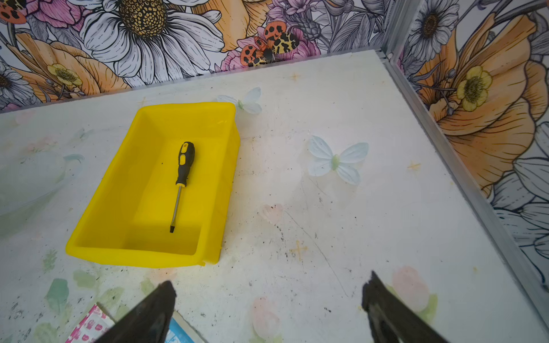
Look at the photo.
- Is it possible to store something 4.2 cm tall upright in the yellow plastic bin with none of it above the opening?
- Yes
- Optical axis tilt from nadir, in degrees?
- Around 32°
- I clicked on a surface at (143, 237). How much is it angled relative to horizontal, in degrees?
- Around 1°
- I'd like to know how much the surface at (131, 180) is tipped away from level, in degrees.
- Around 89°
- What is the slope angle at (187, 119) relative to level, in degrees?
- Around 87°
